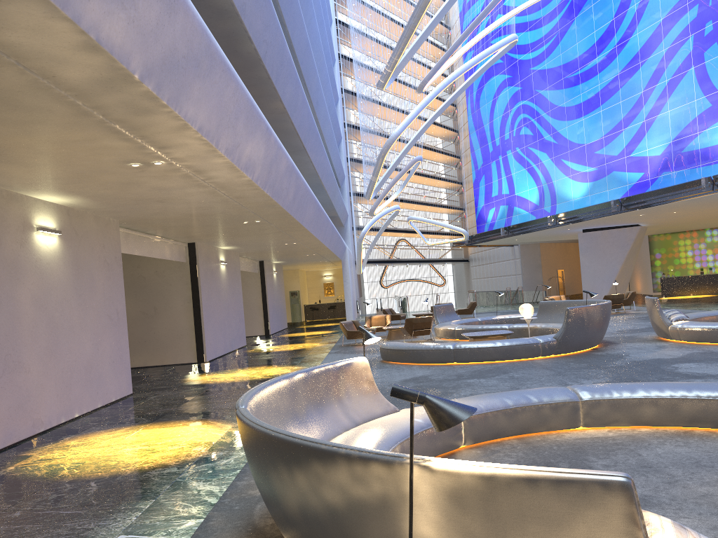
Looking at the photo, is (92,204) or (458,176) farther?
(458,176)

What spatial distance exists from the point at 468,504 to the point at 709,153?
26034 millimetres

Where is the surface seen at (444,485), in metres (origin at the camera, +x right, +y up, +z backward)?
(0.32, -0.73, -2.32)

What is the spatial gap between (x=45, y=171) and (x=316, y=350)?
11.8 metres

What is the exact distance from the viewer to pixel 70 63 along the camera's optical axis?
175 inches

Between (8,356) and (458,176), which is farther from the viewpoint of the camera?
(458,176)

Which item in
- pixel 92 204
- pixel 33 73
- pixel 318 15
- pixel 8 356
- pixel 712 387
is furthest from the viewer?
pixel 318 15

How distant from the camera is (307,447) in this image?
9.30ft

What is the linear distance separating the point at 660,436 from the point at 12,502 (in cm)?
613

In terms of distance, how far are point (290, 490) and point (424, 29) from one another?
21.3m

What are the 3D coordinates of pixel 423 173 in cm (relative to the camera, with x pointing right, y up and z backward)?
(572, 1043, -5543)

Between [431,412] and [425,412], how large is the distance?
3859mm

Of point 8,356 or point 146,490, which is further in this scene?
point 8,356

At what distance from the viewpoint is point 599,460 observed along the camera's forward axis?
546cm

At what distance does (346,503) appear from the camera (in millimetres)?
2686

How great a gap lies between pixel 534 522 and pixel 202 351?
1633 centimetres

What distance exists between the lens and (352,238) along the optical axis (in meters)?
44.1

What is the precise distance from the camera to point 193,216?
1257 centimetres

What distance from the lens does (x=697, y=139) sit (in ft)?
80.2

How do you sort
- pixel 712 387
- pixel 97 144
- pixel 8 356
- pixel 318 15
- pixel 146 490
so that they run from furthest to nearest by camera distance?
1. pixel 318 15
2. pixel 8 356
3. pixel 97 144
4. pixel 712 387
5. pixel 146 490

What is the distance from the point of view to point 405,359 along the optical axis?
1333cm

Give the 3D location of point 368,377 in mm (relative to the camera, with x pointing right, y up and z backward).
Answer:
(95, -877, -6258)

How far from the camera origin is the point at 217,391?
38.2ft
